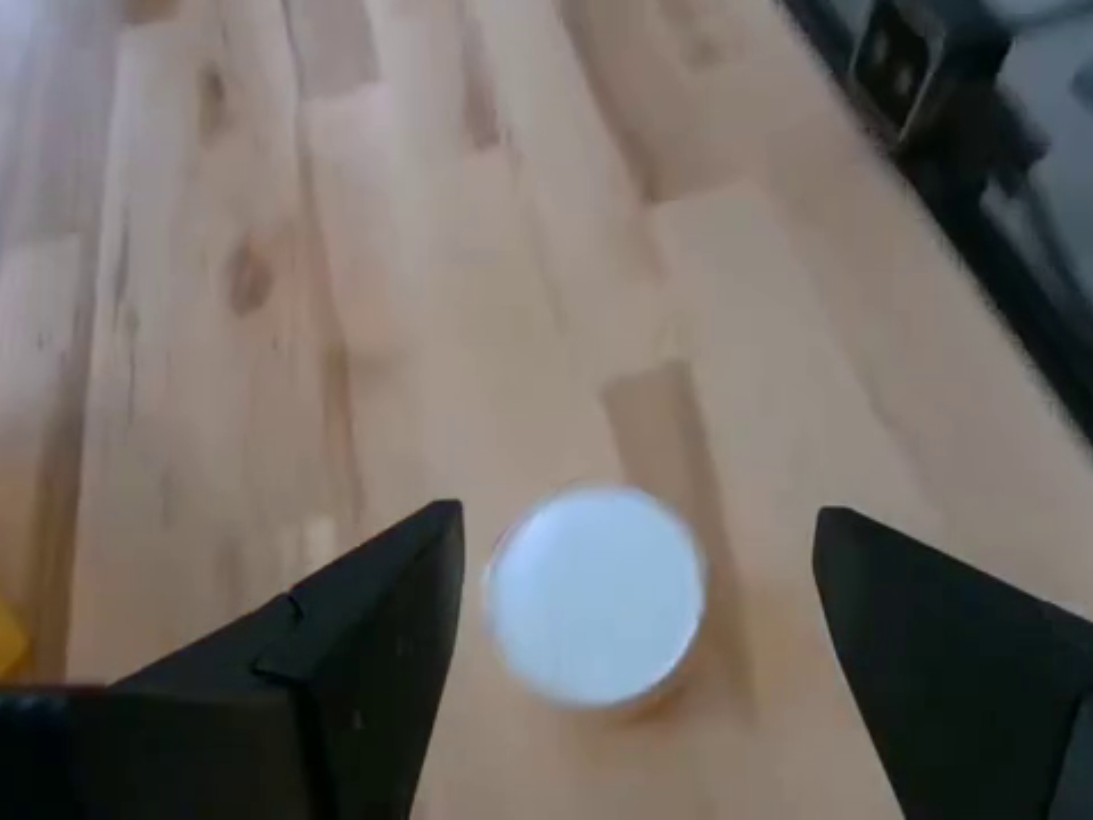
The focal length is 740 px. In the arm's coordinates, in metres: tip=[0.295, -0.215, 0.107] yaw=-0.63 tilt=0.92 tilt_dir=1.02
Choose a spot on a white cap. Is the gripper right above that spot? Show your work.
White cap: at (595, 570)
Going straight down, the gripper lands at: (657, 622)
Gap right in the image ~ -0.013 m
Gap up in the image ~ 0.011 m
Image right, in the arm's axes = (cos(yaw), sin(yaw)) = (cos(-0.63), sin(-0.63)) = (0.808, -0.589)
Image up, in the arm's axes = (-sin(yaw), cos(yaw)) = (0.589, 0.808)
Move = gap right * image right + gap up * image up = -0.013 * (0.808, -0.589) + 0.011 * (0.589, 0.808) = (-0.004, 0.017) m
New position = tip + move = (0.295, -0.215) + (-0.004, 0.017) = (0.291, -0.198) m
Distance to move = sqrt((-0.004)**2 + 0.017**2) = 0.017 m
Lined up (within 0.02 m)? 0.017 < 0.02, so yes
